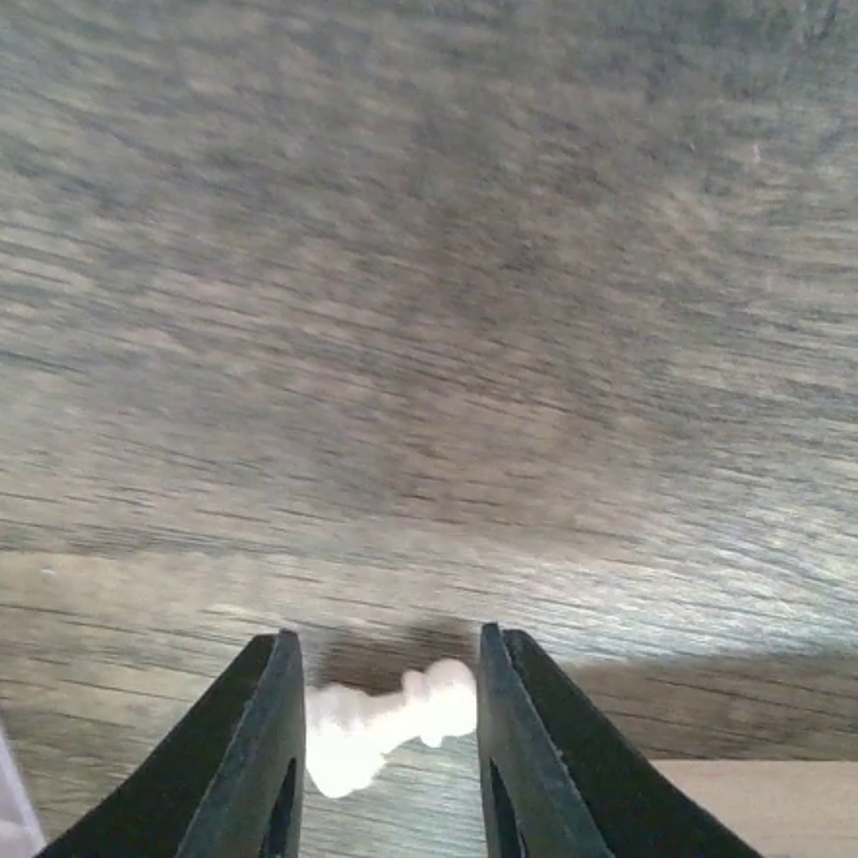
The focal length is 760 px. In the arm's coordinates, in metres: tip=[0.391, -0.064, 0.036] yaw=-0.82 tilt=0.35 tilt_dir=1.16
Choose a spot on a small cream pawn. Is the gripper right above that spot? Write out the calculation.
Small cream pawn: at (355, 727)
Going straight down, the gripper lands at: (417, 593)
Error right in the image ~ -0.009 m
Error up in the image ~ -0.022 m
Image right, in the arm's axes = (cos(yaw), sin(yaw)) = (cos(-0.82), sin(-0.82)) = (0.682, -0.731)
Image up, in the arm's axes = (-sin(yaw), cos(yaw)) = (0.731, 0.682)
Move = error right * image right + error up * image up = -0.009 * (0.682, -0.731) + (-0.022) * (0.731, 0.682) = (-0.022, -0.008) m
New position = tip + move = (0.391, -0.064) + (-0.022, -0.008) = (0.369, -0.072) m
Length of the move = sqrt((-0.022)**2 + (-0.008)**2) = 0.023 m
Lined up (within 0.02 m)? 0.023 >= 0.02, so no
